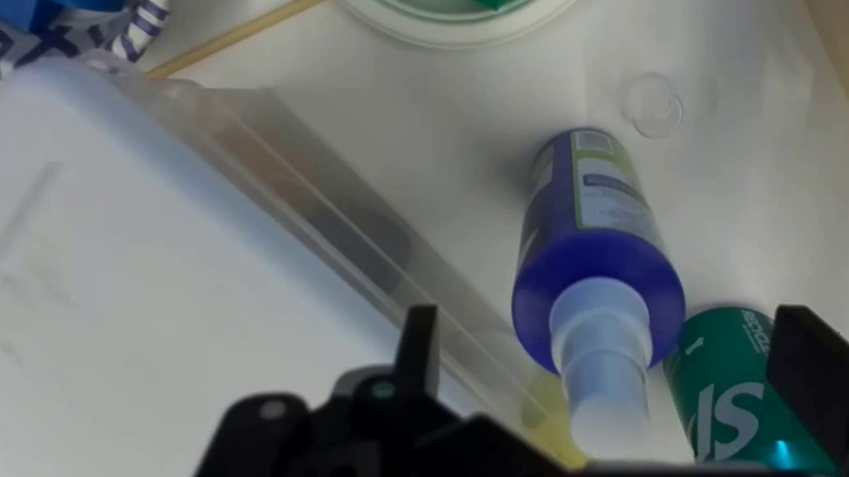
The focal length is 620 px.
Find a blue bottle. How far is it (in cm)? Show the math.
Pixel: (600, 290)
Opposite edges: (515, 326), (669, 264)
Size in pixels = sqrt((669 - 515)^2 + (326 - 264)^2) = 166 px
Physical size ≈ 4.8 cm
Depth = focal length * physical size / size in pixels = 620 * 4.8 / 166 = 17.9 cm
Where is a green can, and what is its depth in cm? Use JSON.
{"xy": [741, 425], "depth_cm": 24.7}
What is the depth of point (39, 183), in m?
0.190
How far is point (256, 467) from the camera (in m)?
0.093
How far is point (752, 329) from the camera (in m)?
0.305
